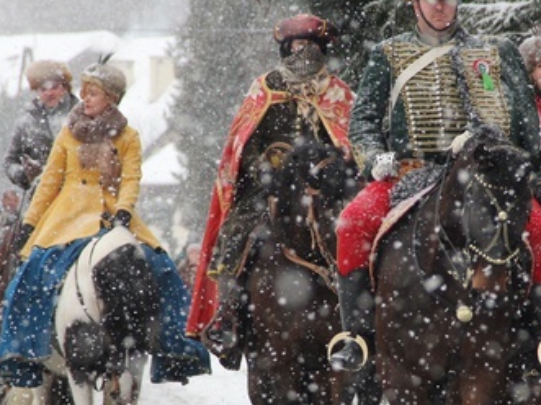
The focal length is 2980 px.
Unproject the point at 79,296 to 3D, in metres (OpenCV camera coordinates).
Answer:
(-1.23, 0.60, 19.19)

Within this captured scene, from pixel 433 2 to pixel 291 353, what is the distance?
2.30 metres

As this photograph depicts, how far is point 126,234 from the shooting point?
19.5 m

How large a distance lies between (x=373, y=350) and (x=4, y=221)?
627 inches

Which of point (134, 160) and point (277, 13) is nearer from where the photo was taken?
point (134, 160)

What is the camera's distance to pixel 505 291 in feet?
46.4

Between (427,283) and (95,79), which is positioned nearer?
(427,283)

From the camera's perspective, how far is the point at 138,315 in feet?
63.5

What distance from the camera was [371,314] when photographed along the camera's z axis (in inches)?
595

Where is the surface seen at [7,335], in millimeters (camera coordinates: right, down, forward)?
(-1721, 872, 19558)

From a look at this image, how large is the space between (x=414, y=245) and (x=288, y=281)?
8.16 feet

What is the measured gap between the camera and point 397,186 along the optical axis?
15066mm

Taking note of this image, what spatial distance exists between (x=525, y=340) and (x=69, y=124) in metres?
6.11

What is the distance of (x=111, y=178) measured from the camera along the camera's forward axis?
1991 cm

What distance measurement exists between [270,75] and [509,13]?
8332mm

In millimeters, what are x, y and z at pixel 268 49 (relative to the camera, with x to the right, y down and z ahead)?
(-42, -4081, 79865)

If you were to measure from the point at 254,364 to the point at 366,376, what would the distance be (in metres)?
1.54

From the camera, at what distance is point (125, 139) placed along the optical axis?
20182 mm

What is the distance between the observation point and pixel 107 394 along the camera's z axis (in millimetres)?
20060

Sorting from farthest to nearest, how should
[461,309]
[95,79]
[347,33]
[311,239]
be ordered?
[347,33] > [95,79] > [311,239] > [461,309]

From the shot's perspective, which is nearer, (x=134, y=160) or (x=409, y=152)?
(x=409, y=152)

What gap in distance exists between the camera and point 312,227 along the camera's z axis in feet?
55.2

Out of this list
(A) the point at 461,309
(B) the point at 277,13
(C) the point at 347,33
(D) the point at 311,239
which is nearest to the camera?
(A) the point at 461,309
